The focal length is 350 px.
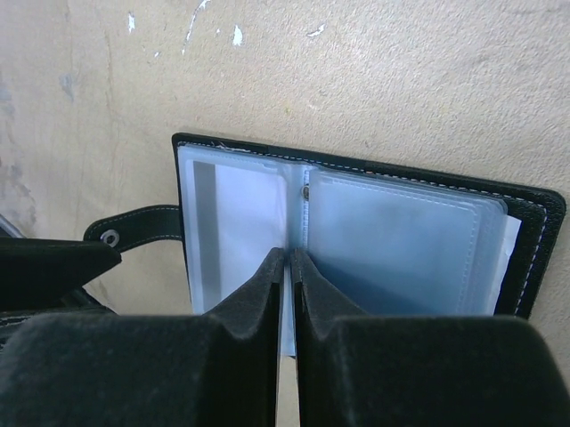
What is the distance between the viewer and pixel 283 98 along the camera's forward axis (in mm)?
136

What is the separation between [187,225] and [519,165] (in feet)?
0.47

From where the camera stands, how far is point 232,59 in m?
0.14

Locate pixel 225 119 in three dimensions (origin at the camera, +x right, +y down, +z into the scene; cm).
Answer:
(-2.9, -4.4, 15.7)

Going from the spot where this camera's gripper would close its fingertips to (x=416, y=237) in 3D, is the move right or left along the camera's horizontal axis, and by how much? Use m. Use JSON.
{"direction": "right", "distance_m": 0.041}

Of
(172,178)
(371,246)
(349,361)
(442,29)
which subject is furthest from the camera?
(172,178)

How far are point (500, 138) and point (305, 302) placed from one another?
7.3cm

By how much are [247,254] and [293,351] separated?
52 mm

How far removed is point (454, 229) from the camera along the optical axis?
10.3 cm

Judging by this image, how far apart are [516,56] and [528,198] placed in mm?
38

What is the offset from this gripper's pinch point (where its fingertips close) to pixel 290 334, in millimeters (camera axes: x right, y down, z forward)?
(1, 39, 13)

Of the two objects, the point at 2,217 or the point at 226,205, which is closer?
the point at 226,205

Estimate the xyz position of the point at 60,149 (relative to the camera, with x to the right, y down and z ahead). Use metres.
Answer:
(-0.173, -0.052, 0.258)

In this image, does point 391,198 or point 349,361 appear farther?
point 391,198

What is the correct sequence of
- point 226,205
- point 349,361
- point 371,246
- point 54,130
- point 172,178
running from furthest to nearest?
point 54,130 > point 172,178 > point 226,205 > point 371,246 > point 349,361

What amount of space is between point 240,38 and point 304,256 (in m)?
0.09

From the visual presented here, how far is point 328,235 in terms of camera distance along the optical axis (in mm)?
131

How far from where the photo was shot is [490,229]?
0.323 feet

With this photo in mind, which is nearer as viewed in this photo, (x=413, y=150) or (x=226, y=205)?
(x=413, y=150)

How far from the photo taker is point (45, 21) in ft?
0.71

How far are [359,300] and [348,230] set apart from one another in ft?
0.09

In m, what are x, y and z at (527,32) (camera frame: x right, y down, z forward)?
(0.061, -0.048, 0.089)

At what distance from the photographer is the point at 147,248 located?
0.23 m

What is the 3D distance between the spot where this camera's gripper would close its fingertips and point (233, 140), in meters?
0.06

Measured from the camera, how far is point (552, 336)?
107mm

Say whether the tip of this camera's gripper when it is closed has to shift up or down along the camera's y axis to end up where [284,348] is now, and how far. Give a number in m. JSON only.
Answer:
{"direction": "down", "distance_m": 0.047}

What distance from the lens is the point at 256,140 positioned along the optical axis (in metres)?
0.15
